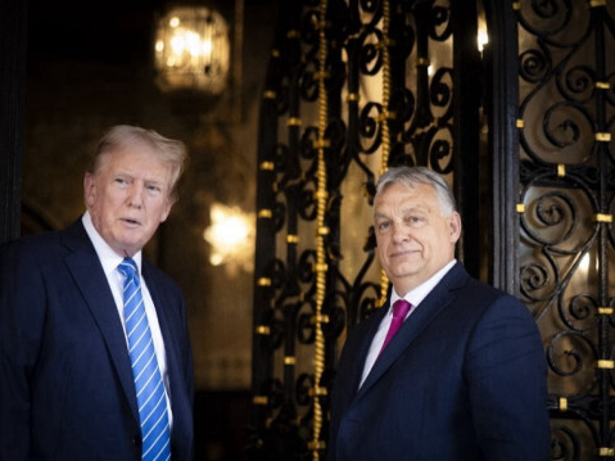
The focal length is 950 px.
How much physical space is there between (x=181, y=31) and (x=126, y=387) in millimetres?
4979

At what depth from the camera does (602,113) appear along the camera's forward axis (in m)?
3.75

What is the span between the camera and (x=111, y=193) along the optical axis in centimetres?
273

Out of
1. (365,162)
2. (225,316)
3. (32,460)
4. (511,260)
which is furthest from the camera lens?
(225,316)

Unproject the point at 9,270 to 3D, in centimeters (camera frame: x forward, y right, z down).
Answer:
(253, -80, 11)

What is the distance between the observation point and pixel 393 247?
267cm

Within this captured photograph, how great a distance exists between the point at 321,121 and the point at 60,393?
2.81 metres

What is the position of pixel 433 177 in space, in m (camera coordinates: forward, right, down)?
(2.71, 0.36, -0.15)

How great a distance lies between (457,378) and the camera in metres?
2.42

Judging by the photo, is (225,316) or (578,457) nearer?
(578,457)

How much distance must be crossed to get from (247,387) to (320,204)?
7.88 ft

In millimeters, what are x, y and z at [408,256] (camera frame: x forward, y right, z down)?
(2660, 285, 72)

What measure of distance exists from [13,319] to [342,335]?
108 inches

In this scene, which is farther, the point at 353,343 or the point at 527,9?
the point at 527,9

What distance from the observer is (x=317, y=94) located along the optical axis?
5177 millimetres

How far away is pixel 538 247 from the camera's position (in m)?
3.65

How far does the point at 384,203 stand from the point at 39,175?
5.27 meters

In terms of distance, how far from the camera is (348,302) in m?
4.73

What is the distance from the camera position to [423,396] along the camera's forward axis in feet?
8.02

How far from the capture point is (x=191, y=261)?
6.97m

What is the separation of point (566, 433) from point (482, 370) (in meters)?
1.35

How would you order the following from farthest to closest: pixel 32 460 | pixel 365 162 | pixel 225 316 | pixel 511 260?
1. pixel 225 316
2. pixel 365 162
3. pixel 511 260
4. pixel 32 460

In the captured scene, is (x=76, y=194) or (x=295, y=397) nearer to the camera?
(x=295, y=397)
